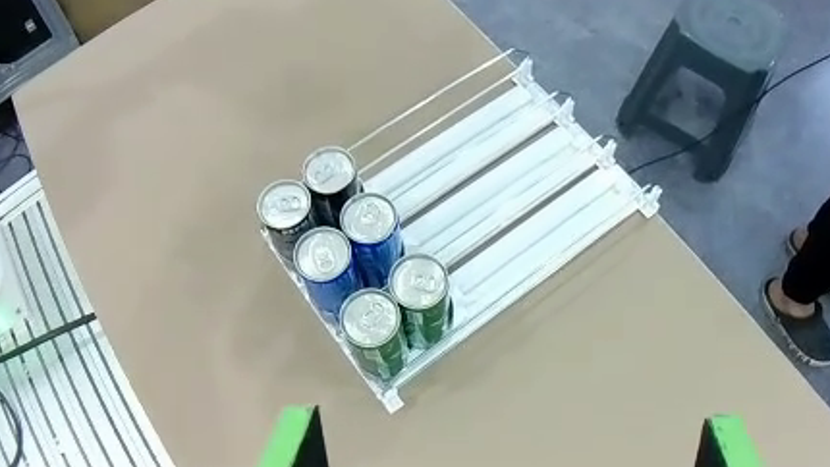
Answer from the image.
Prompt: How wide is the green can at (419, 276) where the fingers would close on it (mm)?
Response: approx. 43 mm

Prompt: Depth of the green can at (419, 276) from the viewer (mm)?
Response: approx. 594 mm

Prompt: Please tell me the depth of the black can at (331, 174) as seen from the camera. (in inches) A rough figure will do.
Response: approx. 25 in

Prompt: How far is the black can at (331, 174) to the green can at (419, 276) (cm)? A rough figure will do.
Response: approx. 14 cm

